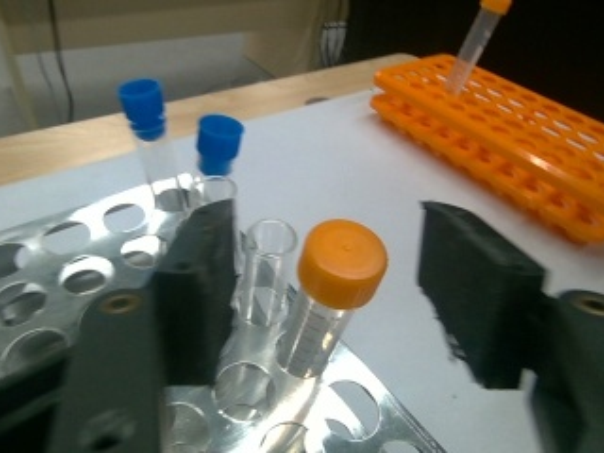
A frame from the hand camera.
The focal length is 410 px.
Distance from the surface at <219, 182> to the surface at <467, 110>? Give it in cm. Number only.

28.8

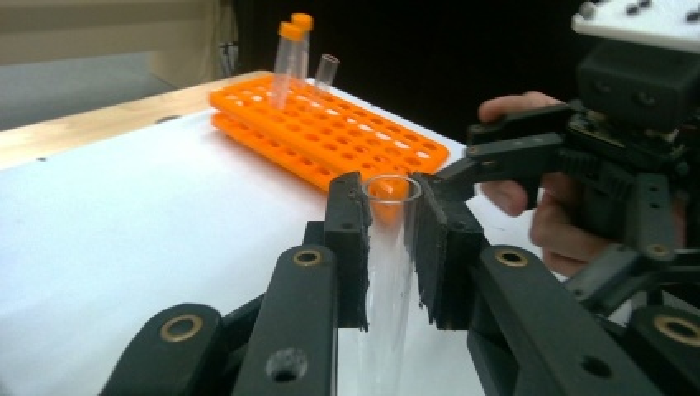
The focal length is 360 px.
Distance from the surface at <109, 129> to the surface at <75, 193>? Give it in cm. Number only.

14.5

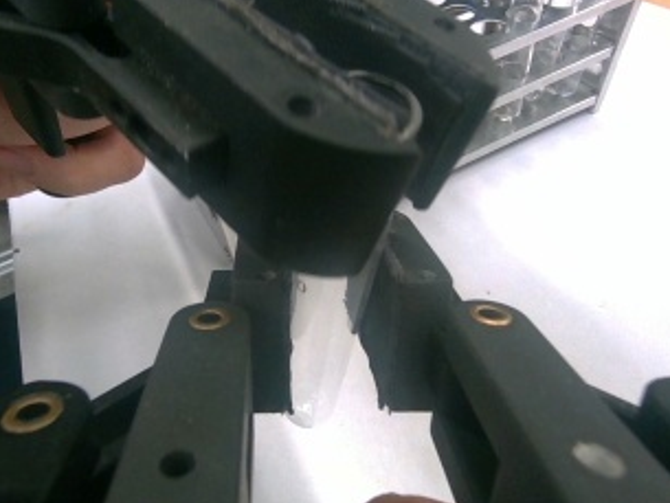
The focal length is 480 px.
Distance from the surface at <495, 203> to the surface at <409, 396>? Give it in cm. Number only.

19.8

